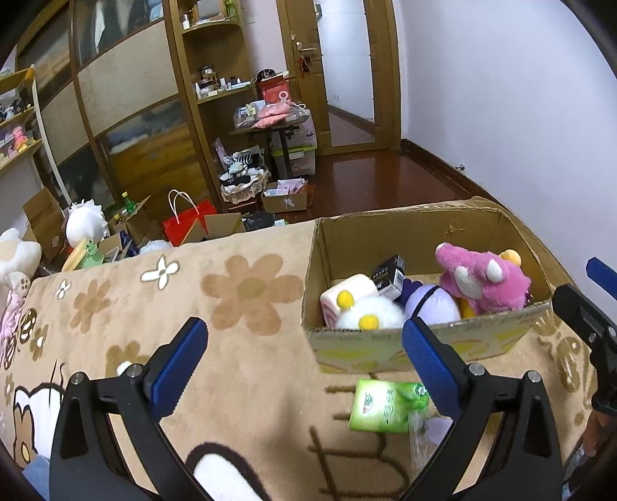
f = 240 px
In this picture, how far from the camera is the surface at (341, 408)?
8.2 inches.

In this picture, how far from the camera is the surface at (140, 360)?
10.5 inches.

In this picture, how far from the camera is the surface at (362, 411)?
6.9 inches.

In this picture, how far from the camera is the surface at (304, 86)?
58.3 inches.

